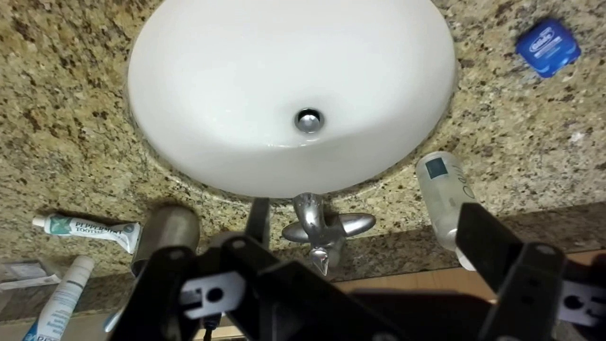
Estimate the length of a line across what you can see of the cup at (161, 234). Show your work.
Physical span ≈ 10.2 cm
Edge pixels: (137, 246), (198, 218)
Span in the image = √((198 - 137)² + (246 - 218)²) = 67 px
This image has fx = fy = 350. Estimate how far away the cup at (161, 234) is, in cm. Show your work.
Distance from the camera = focal length × physical span / span in the image = 350 × 10.2 / 67 = 53.3 cm
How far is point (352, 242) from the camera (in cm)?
61.5
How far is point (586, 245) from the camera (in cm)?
51.5
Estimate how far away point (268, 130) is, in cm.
48.1
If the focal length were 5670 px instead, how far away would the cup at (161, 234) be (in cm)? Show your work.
Distance from the camera = focal length × physical span / span in the image = 5670 × 10.2 / 67 = 863.2 cm
